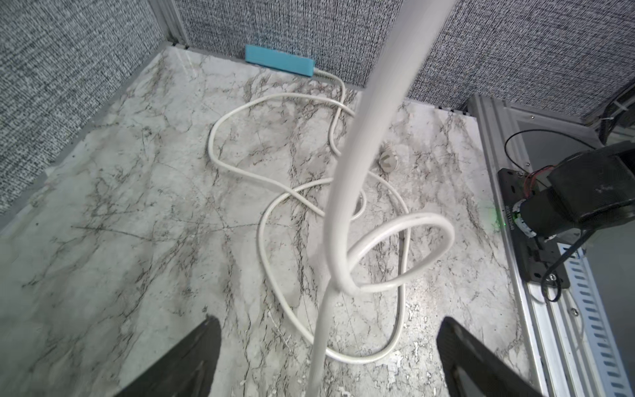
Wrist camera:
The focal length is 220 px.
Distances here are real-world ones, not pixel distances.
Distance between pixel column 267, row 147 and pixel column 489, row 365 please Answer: 14.8 inches
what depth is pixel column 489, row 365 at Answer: 2.5 inches
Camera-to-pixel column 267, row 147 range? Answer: 15.1 inches
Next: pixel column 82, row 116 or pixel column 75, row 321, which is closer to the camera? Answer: pixel column 75, row 321
